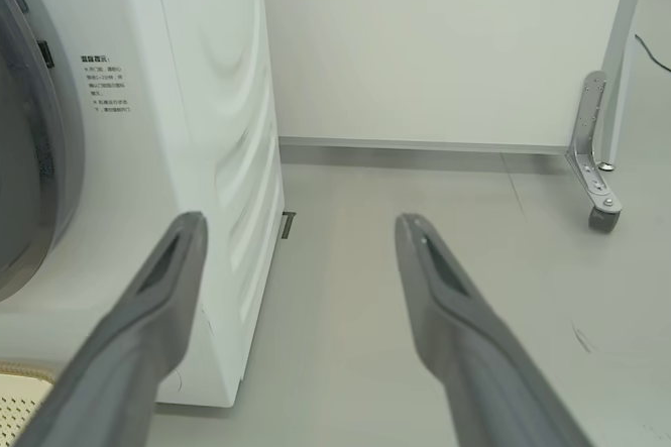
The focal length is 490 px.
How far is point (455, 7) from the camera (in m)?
0.822
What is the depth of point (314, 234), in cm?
87.8
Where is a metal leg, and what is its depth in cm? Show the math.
Pixel: (606, 209)
Edges: (583, 92), (599, 230)
Size in the image = sqrt((599 - 583)^2 + (230 - 92)^2) = 139 px
True size ≈ 24.7 cm
Depth = focal length * true size / size in the image = 490 * 24.7 / 139 = 87.1 cm
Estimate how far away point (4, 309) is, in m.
0.523
